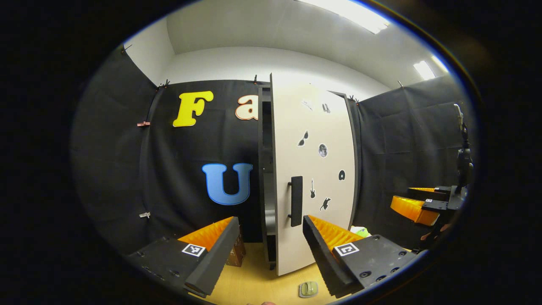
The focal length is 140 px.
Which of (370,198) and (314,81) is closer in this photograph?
(370,198)

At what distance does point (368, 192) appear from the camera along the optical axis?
3.006 feet

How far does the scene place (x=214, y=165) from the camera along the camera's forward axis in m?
0.835

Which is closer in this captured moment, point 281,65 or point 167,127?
point 167,127

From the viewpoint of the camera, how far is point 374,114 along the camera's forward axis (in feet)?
3.227

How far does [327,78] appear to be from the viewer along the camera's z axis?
1170 mm

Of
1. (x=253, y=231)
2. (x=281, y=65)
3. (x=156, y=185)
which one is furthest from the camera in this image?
(x=281, y=65)

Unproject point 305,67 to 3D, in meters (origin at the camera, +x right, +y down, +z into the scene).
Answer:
(0.385, -1.063, 1.144)

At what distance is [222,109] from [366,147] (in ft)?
4.019

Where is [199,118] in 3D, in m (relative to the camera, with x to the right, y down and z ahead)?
(-0.496, -0.289, 0.837)

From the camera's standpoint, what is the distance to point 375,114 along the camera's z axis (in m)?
0.981

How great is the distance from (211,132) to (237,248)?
0.824 meters

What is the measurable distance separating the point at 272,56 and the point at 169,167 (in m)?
1.485

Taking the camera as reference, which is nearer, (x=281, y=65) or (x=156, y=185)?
(x=156, y=185)

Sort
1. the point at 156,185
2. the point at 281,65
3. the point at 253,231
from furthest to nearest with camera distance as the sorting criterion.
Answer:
1. the point at 281,65
2. the point at 253,231
3. the point at 156,185

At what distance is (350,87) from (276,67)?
88.4cm

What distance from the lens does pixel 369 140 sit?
0.968m

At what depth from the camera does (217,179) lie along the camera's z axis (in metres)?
0.830

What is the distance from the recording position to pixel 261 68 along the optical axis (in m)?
1.027

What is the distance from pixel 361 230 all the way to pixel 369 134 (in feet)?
3.005

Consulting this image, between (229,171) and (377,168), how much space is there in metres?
1.233

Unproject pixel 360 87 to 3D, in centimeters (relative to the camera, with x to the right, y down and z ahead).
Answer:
(113.5, -94.5, 121.8)

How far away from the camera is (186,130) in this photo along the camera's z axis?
796 mm
